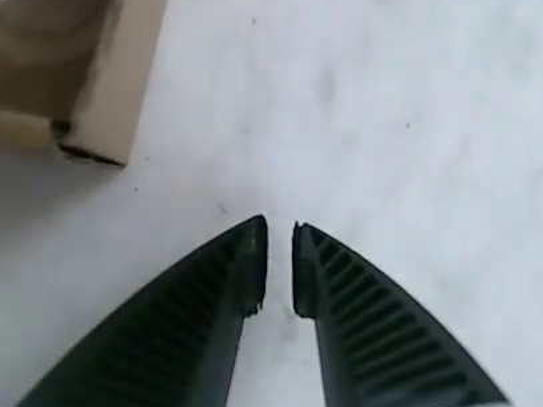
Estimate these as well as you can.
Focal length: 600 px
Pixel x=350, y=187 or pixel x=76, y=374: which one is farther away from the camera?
pixel x=350, y=187
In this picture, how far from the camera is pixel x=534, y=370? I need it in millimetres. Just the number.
156
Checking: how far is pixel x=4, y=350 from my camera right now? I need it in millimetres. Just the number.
151
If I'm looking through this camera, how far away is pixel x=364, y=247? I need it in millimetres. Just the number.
156
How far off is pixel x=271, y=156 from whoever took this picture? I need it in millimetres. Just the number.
155
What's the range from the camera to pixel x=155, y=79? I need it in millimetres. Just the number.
154
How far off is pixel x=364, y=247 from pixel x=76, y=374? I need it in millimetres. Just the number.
83
